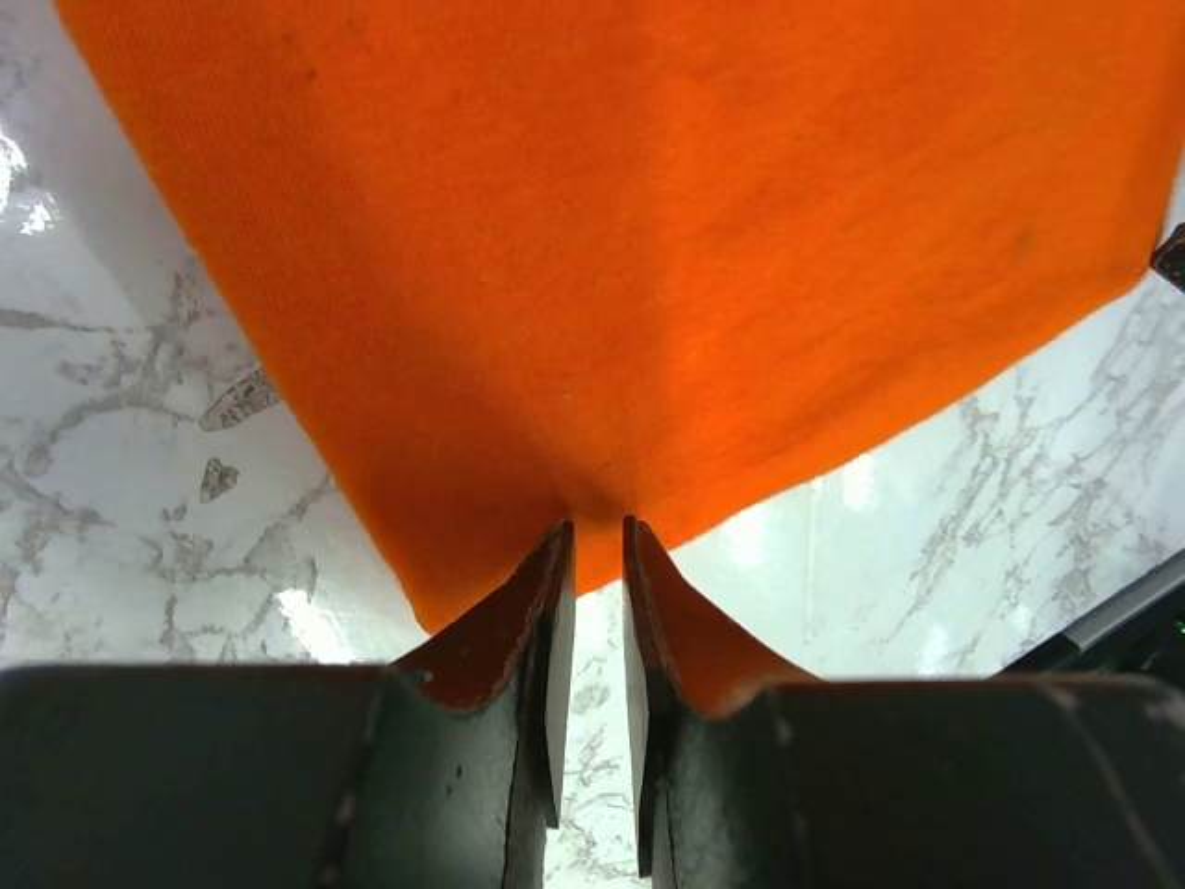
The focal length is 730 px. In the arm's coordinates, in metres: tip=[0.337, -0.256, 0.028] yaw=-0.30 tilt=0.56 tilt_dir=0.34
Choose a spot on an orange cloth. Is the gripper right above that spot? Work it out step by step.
Orange cloth: at (589, 260)
Going straight down, the gripper lands at: (571, 508)
Offset right in the picture ≈ 0.004 m
Offset up in the picture ≈ 0.055 m
Picture right, in the arm's axes = (cos(yaw), sin(yaw)) = (cos(-0.30), sin(-0.30)) = (0.955, -0.296)
Picture up, in the arm's axes = (-sin(yaw), cos(yaw)) = (0.296, 0.955)
Move = offset right × picture right + offset up × picture up = 0.004 × (0.955, -0.296) + 0.055 × (0.296, 0.955) = (0.020, 0.051) m
Goal = tip + move = (0.337, -0.256) + (0.020, 0.051) = (0.357, -0.205) m
Distance to move = √(0.020² + 0.051²) = 0.055 m
Lined up (within 0.02 m)? 0.055 ≥ 0.02, so no
